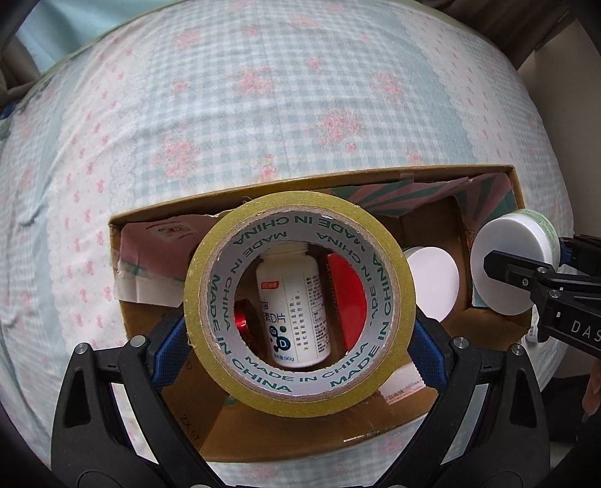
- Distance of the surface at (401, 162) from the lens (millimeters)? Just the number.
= 226
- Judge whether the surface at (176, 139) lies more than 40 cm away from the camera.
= no
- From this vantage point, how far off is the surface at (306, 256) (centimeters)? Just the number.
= 17.0
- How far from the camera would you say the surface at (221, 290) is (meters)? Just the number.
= 0.096
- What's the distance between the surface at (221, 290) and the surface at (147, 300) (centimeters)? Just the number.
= 6.3
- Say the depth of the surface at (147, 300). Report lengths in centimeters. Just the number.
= 11.3
